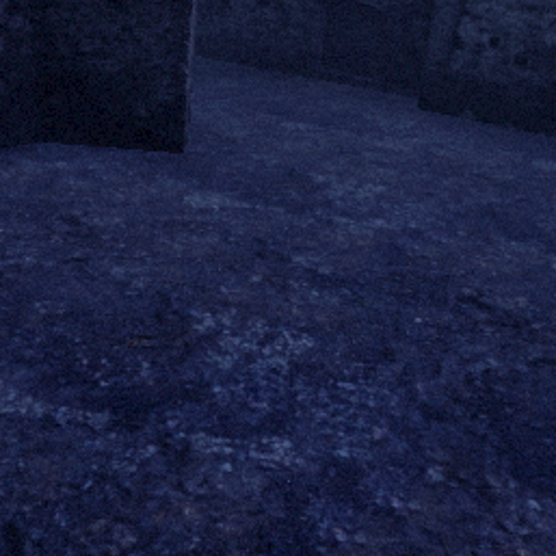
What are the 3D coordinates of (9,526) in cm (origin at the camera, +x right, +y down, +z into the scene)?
(-111, 101, 292)

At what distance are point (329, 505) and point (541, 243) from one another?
4.00m

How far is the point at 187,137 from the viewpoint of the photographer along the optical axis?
26.7 ft

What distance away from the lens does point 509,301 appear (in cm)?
517

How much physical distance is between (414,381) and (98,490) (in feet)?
6.26

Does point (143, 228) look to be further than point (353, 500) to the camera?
Yes

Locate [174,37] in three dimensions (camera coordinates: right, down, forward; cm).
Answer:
(-111, -259, 723)

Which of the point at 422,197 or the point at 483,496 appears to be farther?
the point at 422,197

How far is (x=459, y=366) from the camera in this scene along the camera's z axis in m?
4.32

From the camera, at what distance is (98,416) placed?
11.8 ft

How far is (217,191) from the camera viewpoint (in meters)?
6.77

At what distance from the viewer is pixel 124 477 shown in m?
3.23

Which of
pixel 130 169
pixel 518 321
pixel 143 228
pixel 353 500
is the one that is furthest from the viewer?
pixel 130 169

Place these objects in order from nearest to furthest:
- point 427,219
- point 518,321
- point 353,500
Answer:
1. point 353,500
2. point 518,321
3. point 427,219

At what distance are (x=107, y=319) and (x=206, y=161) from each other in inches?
140

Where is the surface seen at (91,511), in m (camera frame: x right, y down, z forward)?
(-0.80, 0.99, 3.03)

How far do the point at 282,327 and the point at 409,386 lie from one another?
0.92m

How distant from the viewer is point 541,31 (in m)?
9.75

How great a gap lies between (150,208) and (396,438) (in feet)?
11.3

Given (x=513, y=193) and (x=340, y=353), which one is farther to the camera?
(x=513, y=193)

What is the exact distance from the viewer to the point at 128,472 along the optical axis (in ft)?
10.7

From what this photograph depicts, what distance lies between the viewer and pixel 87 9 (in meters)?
7.09

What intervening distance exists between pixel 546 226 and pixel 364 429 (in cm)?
392
